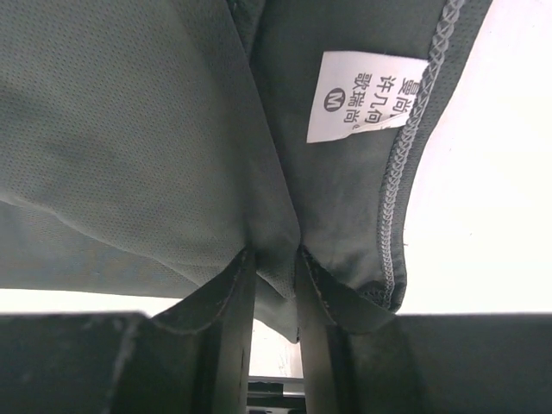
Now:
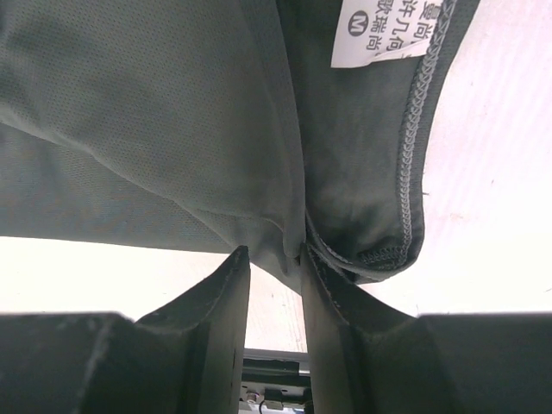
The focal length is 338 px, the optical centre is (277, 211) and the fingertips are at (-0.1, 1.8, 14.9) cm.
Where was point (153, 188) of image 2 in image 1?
[126, 247]
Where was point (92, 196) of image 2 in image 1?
[59, 248]
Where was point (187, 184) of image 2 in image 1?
[162, 240]
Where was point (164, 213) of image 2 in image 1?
[139, 264]
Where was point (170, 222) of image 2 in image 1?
[144, 274]
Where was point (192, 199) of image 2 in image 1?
[169, 254]
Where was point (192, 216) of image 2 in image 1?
[170, 269]
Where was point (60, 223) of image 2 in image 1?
[26, 274]
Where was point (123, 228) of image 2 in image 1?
[96, 278]
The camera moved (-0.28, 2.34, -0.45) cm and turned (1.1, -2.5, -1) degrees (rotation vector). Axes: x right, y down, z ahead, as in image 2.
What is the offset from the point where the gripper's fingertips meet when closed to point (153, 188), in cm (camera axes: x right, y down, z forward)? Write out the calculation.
In image 1: (126, 247)
Lens distortion: small
Corrected for the turn = (126, 247) rotated by (-1.1, 2.5, 1) degrees = (142, 250)
Disparity in y = 250 - 188 = 62 px
Pixels from centre = 250 - 211 = 39 px
Depth = (focal length × move down - pixels from centre × move ahead) / disparity = (338 × 2.34 - 39 × (-0.45)) / 62 = (790.92 - (-17.55)) / 62 = 808.47 / 62 = 13.0 cm
Right of the camera = (x - centre x) × depth / focal length = (153 - 277) × 13.0 / 338 = -4.8 cm
Down from the camera = (y - centre y) × depth / focal length = (188 - 211) × 13.0 / 338 = -0.9 cm
Offset = (right, down, depth) - fingertips = (-4.8, -0.9, 13.0) - (-0.1, 1.8, 14.9) = (-4.7, -2.7, -1.9) cm
Between the fingers? no
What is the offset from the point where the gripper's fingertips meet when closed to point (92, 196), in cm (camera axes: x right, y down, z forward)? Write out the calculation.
In image 1: (59, 248)
Lens distortion: small
Corrected for the turn = (59, 248) rotated by (-1.1, 2.5, 1) degrees = (78, 250)
Disparity in y = 250 - 196 = 54 px
Pixels from centre = 250 - 211 = 39 px
Depth = (focal length × move down - pixels from centre × move ahead) / disparity = (338 × 2.34 - 39 × (-0.45)) / 54 = (790.92 - (-17.55)) / 54 = 808.47 / 54 = 15.0 cm
Right of the camera = (x - centre x) × depth / focal length = (92 - 277) × 15.0 / 338 = -8.2 cm
Down from the camera = (y - centre y) × depth / focal length = (196 - 211) × 15.0 / 338 = -0.7 cm
Offset = (right, down, depth) - fingertips = (-8.2, -0.7, 15.0) - (-0.1, 1.8, 14.9) = (-8.1, -2.5, 0.1) cm
Between the fingers? no
